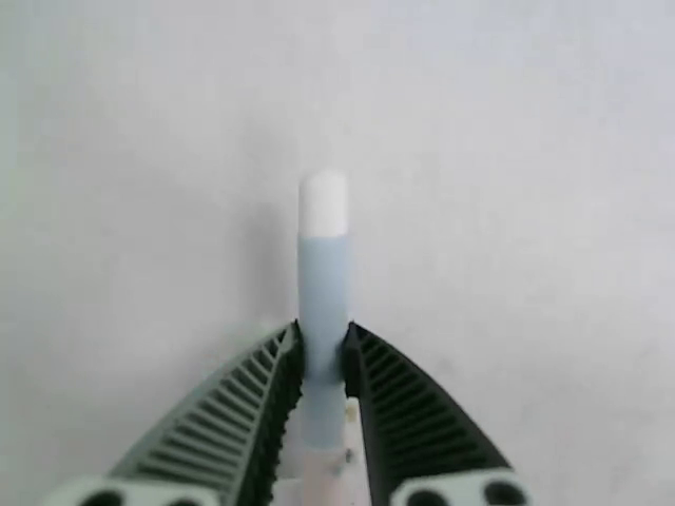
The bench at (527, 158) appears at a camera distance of 140 mm.
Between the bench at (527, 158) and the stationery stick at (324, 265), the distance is 70 mm.
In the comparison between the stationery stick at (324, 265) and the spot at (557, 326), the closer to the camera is the stationery stick at (324, 265).
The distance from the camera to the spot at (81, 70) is 137 mm.
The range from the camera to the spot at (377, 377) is 110 mm.
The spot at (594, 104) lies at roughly 137 mm from the camera.
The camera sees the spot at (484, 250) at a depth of 146 mm.
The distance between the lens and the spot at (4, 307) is 151 mm.
